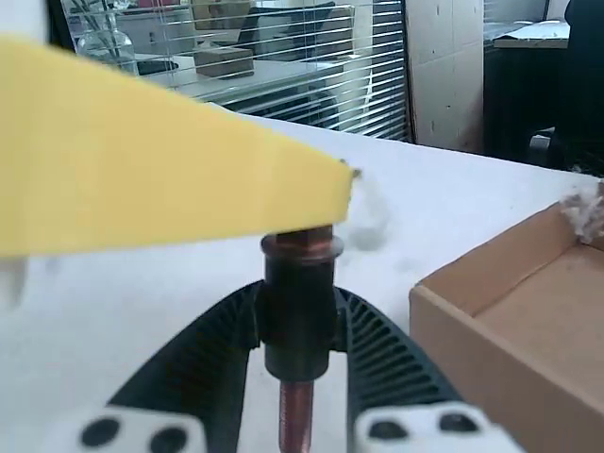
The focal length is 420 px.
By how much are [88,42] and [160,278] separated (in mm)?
540

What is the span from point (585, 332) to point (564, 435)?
7.1cm

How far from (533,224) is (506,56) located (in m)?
1.111

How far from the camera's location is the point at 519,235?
0.198m

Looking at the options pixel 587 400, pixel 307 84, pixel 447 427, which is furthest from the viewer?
pixel 307 84

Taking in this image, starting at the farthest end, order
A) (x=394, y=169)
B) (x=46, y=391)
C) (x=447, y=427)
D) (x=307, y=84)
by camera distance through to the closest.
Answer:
(x=307, y=84) → (x=394, y=169) → (x=46, y=391) → (x=447, y=427)

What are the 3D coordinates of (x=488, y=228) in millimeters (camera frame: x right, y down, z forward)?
(115, 1, 278)

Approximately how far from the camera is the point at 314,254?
4.12 inches

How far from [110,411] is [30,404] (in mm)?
150

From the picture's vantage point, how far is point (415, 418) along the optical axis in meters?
0.075

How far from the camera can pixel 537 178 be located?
334mm

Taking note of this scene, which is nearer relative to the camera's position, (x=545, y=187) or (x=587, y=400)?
(x=587, y=400)

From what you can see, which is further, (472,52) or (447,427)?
(472,52)

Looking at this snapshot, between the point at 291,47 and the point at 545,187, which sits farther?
the point at 291,47

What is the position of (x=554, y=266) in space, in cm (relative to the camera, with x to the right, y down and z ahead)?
(12.5, 2.1, 21.9)

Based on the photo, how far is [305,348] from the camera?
109mm

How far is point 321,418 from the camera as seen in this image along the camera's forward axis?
173mm

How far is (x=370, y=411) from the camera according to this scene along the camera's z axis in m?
0.078

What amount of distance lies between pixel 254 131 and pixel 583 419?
12.0 centimetres

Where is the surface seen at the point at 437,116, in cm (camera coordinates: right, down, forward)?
(29.6, -26.0, 100.7)

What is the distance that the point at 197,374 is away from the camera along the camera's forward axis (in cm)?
8.8

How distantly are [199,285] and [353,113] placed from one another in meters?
0.814

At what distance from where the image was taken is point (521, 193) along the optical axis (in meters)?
0.315
